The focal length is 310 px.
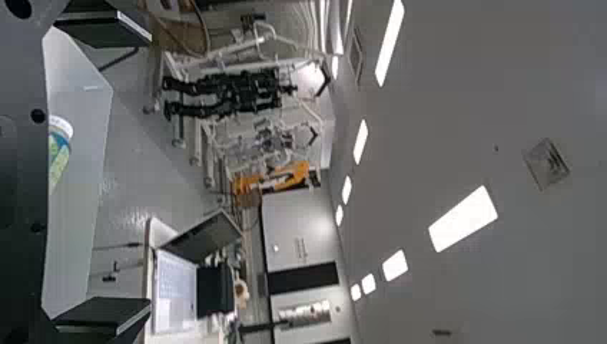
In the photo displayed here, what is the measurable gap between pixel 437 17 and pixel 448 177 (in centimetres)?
151.5

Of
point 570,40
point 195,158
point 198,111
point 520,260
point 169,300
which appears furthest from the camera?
point 195,158

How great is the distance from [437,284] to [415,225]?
72.9 cm

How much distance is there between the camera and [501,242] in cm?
240.9

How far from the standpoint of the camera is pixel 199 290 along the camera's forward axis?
126.1 cm

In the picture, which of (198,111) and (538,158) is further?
(198,111)

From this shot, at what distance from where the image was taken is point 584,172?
1.681 m

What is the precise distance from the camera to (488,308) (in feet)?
8.779

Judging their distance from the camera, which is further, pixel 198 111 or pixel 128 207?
pixel 198 111

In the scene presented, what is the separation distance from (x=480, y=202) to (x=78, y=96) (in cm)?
283.2

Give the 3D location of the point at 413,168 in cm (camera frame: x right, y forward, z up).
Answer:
(129.2, 381.0, 2.8)

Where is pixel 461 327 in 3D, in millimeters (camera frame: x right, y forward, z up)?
(1574, 3151, -1604)

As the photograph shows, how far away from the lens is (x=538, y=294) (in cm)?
211.0

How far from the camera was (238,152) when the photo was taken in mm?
4868

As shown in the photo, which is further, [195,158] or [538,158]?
[195,158]

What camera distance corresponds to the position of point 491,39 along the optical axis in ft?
7.358

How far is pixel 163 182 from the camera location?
9.740 ft

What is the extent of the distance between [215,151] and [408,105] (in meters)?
2.897

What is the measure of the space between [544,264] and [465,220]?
84.1cm

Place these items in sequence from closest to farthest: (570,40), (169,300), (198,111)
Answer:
1. (169,300)
2. (570,40)
3. (198,111)

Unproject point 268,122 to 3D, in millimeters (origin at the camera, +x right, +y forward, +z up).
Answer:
(-604, 4785, 740)

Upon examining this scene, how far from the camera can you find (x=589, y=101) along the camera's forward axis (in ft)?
5.280

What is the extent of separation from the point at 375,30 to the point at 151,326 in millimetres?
4567
